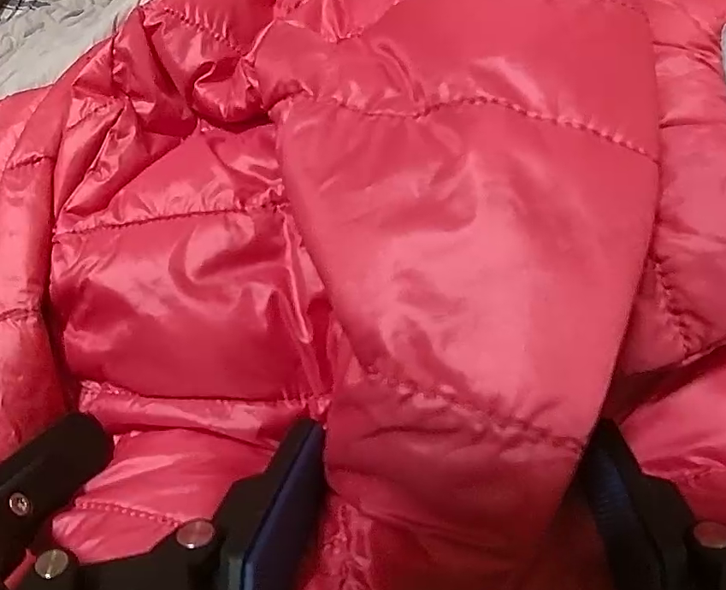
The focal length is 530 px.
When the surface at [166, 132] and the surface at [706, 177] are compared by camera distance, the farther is the surface at [166, 132].
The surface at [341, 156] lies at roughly 9.4cm from the camera.
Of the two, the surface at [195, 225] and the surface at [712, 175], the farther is the surface at [195, 225].
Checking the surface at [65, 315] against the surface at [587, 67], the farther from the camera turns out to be the surface at [65, 315].
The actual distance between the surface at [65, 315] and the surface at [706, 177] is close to 16.0cm.
